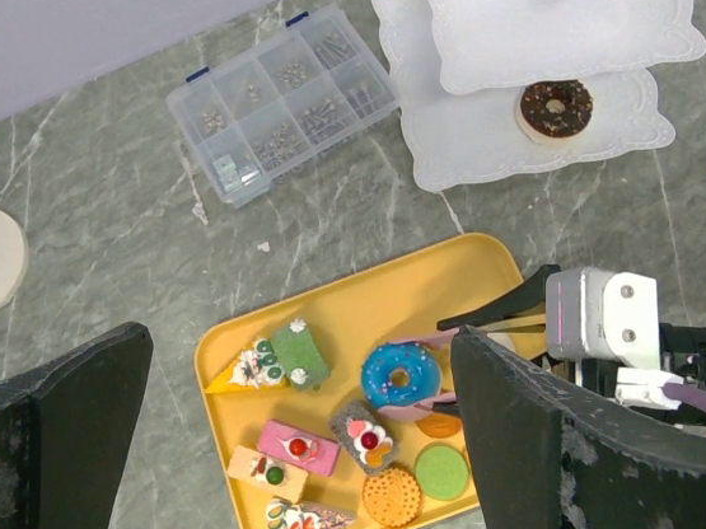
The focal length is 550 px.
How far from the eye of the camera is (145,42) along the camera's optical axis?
59.7 centimetres

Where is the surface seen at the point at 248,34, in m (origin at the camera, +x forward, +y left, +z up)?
(0.609, 0.117, 0.257)

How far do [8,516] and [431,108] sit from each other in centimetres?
53.4

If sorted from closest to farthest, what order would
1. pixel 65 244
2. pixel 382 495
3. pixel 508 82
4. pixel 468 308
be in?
pixel 508 82, pixel 382 495, pixel 468 308, pixel 65 244

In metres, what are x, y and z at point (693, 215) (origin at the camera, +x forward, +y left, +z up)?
(0.528, -0.317, 0.046)

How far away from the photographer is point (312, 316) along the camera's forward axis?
517 mm

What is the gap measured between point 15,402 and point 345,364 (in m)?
0.43

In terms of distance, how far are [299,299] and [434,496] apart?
0.680 ft

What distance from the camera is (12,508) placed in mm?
80

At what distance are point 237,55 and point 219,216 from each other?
0.17m

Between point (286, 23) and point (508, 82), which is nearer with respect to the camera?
point (508, 82)

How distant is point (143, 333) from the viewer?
0.14 metres

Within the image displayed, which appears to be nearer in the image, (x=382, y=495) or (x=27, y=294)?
(x=382, y=495)

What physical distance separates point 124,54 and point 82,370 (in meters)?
0.59

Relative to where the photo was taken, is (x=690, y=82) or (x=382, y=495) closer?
(x=382, y=495)

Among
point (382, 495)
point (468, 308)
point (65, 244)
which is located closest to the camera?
point (382, 495)

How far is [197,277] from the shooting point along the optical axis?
1.753ft

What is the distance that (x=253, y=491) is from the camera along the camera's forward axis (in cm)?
47.4

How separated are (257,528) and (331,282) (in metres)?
0.23

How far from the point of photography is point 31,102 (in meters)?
0.60

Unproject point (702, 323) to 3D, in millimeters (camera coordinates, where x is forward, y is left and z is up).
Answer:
(500, -308, -52)

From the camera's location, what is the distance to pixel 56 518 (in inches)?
3.69

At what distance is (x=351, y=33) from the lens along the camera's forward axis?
55.3 centimetres
